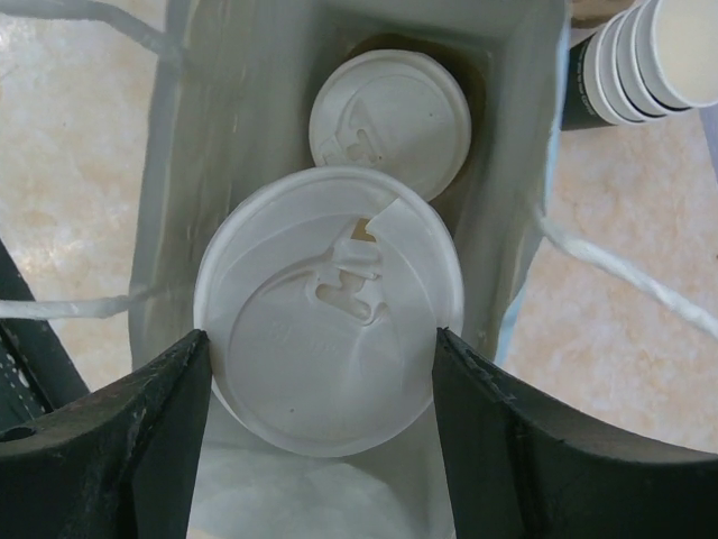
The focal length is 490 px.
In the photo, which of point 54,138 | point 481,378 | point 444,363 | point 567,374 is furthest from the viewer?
point 567,374

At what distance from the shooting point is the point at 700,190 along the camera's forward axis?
23.17 inches

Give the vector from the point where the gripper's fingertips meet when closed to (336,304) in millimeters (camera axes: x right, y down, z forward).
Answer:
(3, -11, 2)

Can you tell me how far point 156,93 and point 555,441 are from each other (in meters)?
0.40

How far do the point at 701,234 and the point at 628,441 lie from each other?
0.65 metres

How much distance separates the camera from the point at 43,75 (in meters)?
0.35

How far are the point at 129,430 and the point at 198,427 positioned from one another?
0.04m

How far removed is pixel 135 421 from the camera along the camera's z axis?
82mm

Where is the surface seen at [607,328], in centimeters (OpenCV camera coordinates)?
(27.9, 6.7, 55.6)

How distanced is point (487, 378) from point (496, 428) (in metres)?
0.02

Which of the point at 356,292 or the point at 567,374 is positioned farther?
the point at 567,374

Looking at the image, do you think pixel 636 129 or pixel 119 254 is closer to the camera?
pixel 119 254

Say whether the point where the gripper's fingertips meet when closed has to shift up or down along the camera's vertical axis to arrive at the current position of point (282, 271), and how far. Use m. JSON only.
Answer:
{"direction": "up", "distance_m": 0.021}

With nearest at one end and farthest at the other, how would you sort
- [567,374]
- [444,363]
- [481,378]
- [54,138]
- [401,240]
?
1. [481,378]
2. [444,363]
3. [401,240]
4. [54,138]
5. [567,374]

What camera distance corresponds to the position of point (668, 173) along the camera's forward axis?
0.57 metres

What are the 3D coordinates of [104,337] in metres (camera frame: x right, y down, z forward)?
(-0.204, 0.054, 0.378)

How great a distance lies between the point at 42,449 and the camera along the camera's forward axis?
0.199ft

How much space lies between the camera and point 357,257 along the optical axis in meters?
0.15

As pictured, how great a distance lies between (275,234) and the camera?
0.472 ft

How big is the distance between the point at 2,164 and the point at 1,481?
0.39 metres

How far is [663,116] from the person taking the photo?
0.39m

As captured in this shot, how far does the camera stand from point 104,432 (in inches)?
2.84

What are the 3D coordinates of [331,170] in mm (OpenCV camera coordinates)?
(-8, -29, 144)

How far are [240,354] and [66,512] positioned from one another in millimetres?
87

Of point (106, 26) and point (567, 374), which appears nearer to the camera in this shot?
point (106, 26)

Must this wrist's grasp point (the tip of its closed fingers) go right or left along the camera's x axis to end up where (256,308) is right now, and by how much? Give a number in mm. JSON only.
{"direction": "left", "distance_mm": 21}

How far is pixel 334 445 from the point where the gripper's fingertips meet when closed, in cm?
3.3
